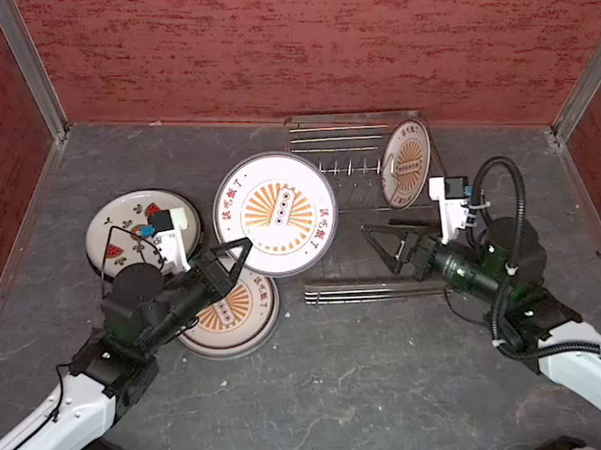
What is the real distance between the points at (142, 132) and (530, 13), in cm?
87.8
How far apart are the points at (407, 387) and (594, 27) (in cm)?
80.8
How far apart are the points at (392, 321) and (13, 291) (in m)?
0.70
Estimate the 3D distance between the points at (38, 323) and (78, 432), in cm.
45.5
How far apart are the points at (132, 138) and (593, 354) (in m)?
1.00
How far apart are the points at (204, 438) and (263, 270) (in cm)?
29.1
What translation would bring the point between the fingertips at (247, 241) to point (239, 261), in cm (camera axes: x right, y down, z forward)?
-0.9, 2.4, -3.0
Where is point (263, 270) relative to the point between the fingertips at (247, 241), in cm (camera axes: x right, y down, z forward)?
2.4, 3.8, -1.8
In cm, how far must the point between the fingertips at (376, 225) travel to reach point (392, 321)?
25.2
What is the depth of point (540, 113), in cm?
127.3
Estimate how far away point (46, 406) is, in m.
0.54
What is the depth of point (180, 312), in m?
0.67
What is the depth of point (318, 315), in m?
0.94
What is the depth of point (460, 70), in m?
1.16
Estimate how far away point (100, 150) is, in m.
1.20
